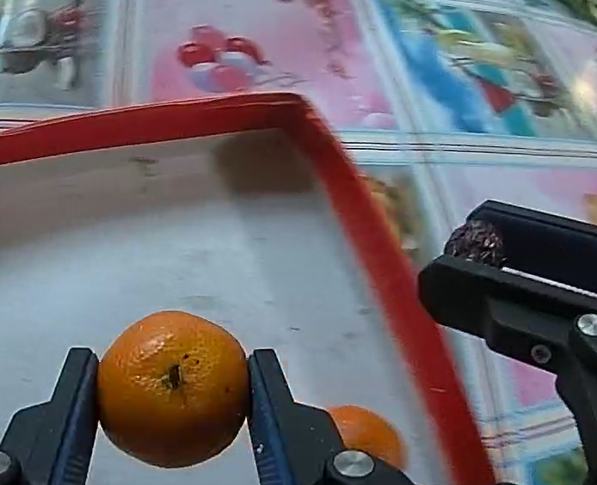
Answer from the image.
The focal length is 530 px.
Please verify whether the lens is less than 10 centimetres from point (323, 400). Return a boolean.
false
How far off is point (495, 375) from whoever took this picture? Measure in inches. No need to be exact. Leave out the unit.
8
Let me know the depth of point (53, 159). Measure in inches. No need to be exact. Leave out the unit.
7
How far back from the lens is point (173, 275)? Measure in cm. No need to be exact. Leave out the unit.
19
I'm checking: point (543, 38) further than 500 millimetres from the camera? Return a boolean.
false
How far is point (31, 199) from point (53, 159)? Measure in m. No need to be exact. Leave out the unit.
0.02
